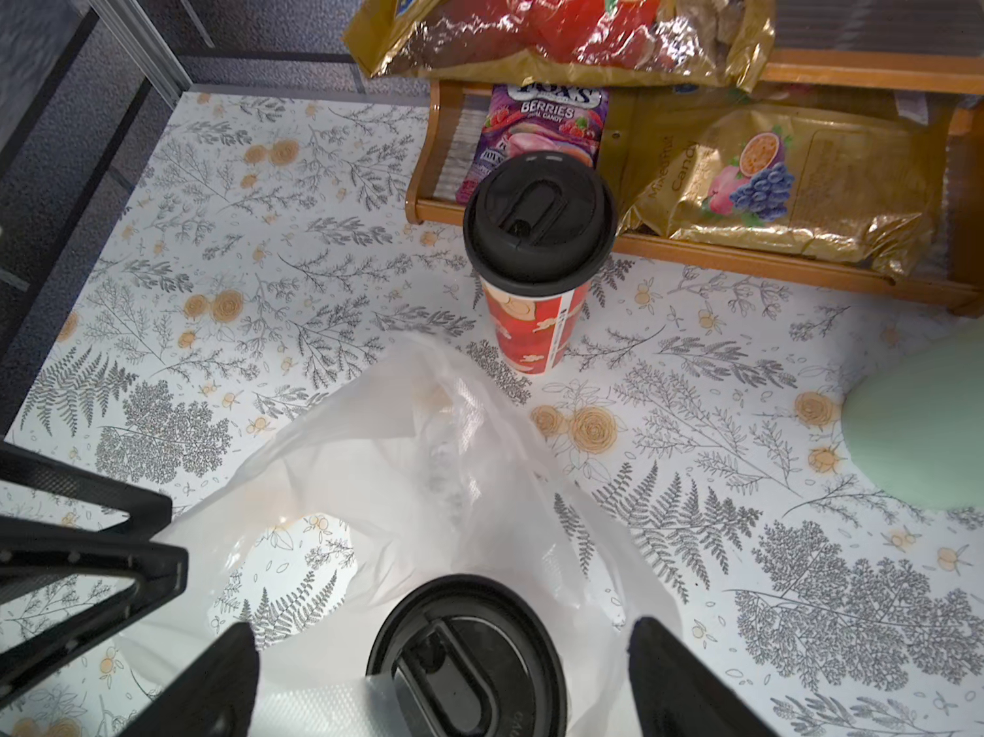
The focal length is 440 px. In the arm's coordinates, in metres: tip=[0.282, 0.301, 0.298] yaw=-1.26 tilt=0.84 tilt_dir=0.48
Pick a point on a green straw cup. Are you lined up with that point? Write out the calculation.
Green straw cup: at (949, 422)
Going straight down, the gripper lands at: (483, 610)
Gap right in the picture ~ 0.278 m
Gap up in the picture ~ 0.099 m
Picture right, in the arm's axes = (cos(yaw), sin(yaw)) = (cos(-1.26), sin(-1.26)) = (0.306, -0.952)
Picture up, in the arm's axes = (-sin(yaw), cos(yaw)) = (0.952, 0.306)
Move = gap right * picture right + gap up * picture up = 0.278 * (0.306, -0.952) + 0.099 * (0.952, 0.306) = (0.179, -0.234) m
Target = tip + move = (0.282, 0.301) + (0.179, -0.234) = (0.461, 0.067) m
Distance to move = sqrt(0.179**2 + (-0.234)**2) = 0.295 m
Lined up (within 0.02 m)? 0.295 >= 0.02, so no
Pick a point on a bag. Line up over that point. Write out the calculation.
Bag: at (517, 42)
Going straight down, the gripper lands at: (483, 610)
Gap right in the picture ~ 0.031 m
Gap up in the picture ~ 0.305 m
Picture right, in the arm's axes = (cos(yaw), sin(yaw)) = (cos(-1.26), sin(-1.26)) = (0.306, -0.952)
Picture up, in the arm's axes = (-sin(yaw), cos(yaw)) = (0.952, 0.306)
Move = gap right * picture right + gap up * picture up = 0.031 * (0.306, -0.952) + 0.305 * (0.952, 0.306) = (0.300, 0.064) m
Target = tip + move = (0.282, 0.301) + (0.300, 0.064) = (0.582, 0.365) m
Distance to move = sqrt(0.300**2 + 0.064**2) = 0.307 m
Lined up before the move (within 0.02 m)? 0.307 >= 0.02, so no
